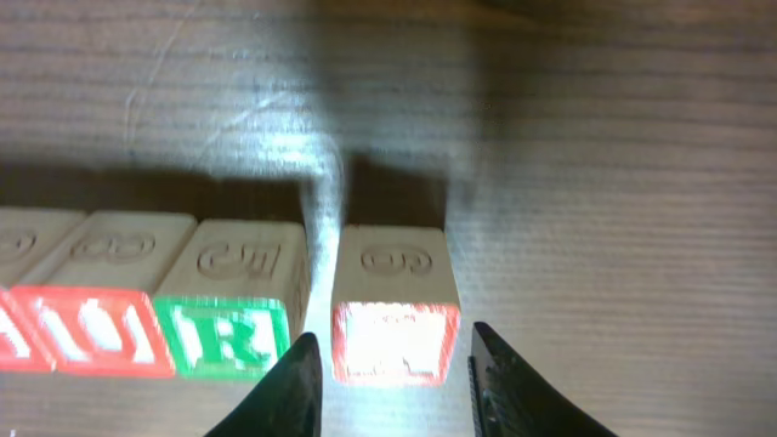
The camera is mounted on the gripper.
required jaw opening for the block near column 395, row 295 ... 29 mm
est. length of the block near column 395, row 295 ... 42 mm
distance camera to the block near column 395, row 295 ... 92 mm
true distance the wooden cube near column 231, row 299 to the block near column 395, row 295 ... 37 mm
